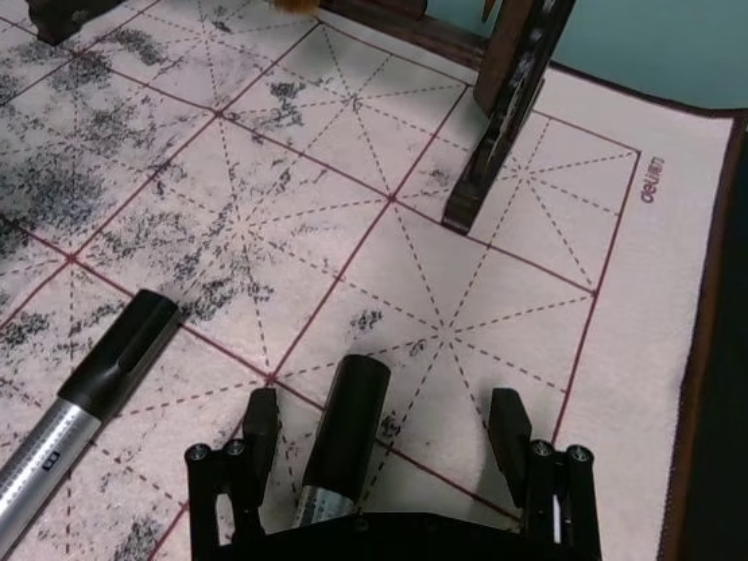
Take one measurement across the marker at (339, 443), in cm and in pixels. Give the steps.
True size: about 1.8 cm
Edge pixels: (315, 437), (370, 451)
Size in the image = sqrt((370 - 315)^2 + (451 - 437)^2) = 57 px
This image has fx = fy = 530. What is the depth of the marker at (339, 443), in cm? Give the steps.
Distance from the camera = focal length * true size / size in the image = 530 * 1.8 / 57 = 16.7 cm
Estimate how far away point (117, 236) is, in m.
0.227
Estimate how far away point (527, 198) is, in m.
0.255
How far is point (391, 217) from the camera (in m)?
0.242
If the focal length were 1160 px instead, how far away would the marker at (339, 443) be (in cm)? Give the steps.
Distance from the camera = focal length * true size / size in the image = 1160 * 1.8 / 57 = 36.6 cm
